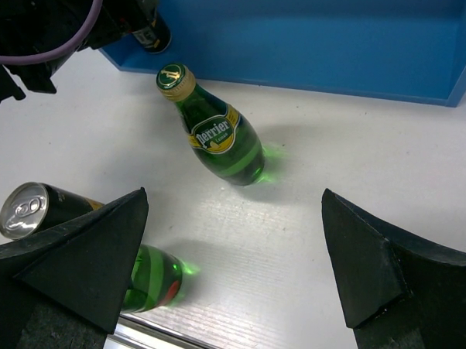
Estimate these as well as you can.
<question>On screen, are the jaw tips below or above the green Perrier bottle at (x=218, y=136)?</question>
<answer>below</answer>
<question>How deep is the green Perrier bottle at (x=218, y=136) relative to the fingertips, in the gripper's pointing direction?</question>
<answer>11.5 centimeters</answer>
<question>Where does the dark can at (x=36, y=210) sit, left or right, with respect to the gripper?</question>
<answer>left</answer>
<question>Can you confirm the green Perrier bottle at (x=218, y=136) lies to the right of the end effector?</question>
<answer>no</answer>
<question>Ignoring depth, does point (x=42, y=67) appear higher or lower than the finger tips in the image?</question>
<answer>higher</answer>
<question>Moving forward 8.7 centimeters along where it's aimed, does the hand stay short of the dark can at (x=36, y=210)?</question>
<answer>no</answer>
